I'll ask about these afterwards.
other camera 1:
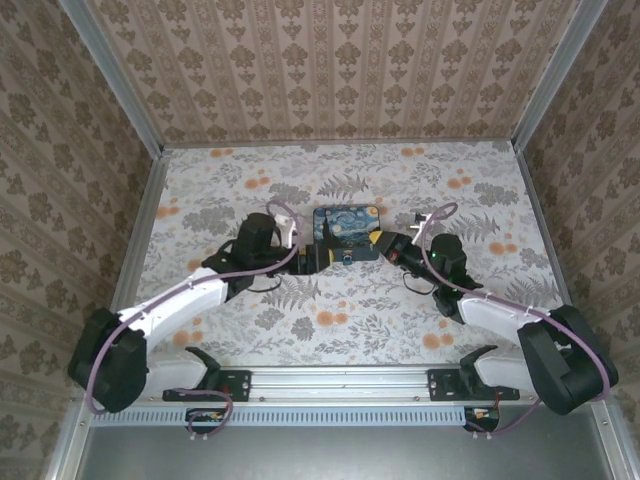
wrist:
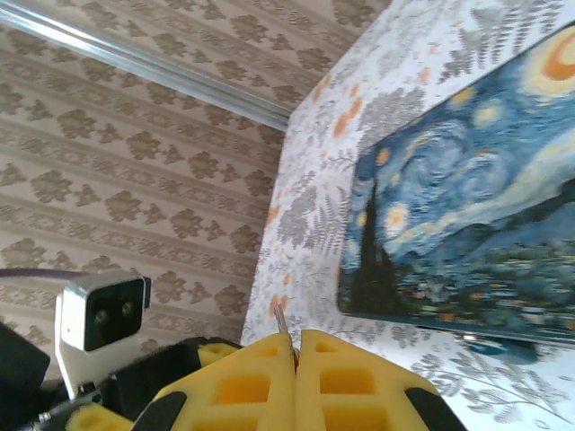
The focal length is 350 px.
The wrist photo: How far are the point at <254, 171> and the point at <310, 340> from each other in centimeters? 79.3 centimeters.
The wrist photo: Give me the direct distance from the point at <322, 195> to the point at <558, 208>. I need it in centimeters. 39.3 centimeters.
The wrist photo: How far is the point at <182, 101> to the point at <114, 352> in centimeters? 70.8 centimeters.
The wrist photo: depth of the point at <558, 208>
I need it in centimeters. 12.7 centimeters.
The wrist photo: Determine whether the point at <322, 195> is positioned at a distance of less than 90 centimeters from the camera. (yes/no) Yes.
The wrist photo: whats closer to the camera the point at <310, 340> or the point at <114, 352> The point at <310, 340>.
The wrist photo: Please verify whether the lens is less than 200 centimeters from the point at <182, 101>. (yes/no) Yes.
